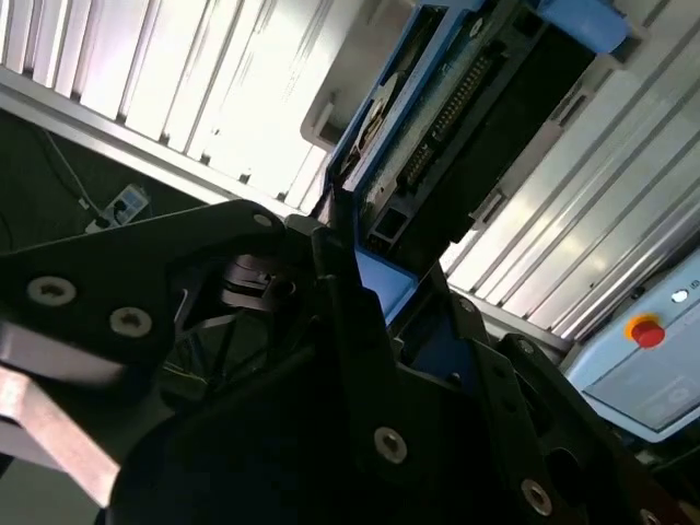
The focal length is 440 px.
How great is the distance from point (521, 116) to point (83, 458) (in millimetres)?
118

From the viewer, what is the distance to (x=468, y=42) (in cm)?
12.0

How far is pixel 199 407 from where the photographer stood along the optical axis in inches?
2.68

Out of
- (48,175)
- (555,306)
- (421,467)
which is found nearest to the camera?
(421,467)

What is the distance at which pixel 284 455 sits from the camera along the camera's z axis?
67 millimetres

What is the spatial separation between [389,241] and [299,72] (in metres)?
0.291

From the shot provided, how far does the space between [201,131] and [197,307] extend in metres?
0.335

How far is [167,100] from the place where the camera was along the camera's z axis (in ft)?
1.251

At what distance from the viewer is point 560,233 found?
0.460m

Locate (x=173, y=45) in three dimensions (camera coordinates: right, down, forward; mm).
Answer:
(-146, -179, 359)

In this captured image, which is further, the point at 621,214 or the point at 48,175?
the point at 48,175

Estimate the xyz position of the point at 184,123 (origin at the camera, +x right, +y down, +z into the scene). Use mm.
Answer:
(-150, -124, 393)

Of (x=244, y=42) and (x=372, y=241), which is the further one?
(x=244, y=42)

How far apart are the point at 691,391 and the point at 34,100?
78.7 cm

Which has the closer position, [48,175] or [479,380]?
[479,380]

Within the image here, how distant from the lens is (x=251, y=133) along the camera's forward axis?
399 millimetres

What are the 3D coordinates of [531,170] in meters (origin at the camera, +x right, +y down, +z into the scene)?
(0.177, -0.087, 0.419)

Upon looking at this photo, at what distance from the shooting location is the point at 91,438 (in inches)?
2.41

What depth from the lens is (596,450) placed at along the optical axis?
97 millimetres

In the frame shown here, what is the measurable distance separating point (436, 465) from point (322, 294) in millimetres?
42

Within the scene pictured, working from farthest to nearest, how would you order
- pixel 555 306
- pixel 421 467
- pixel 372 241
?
pixel 555 306 → pixel 372 241 → pixel 421 467

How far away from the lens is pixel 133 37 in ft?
1.165

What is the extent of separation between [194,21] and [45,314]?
359 millimetres
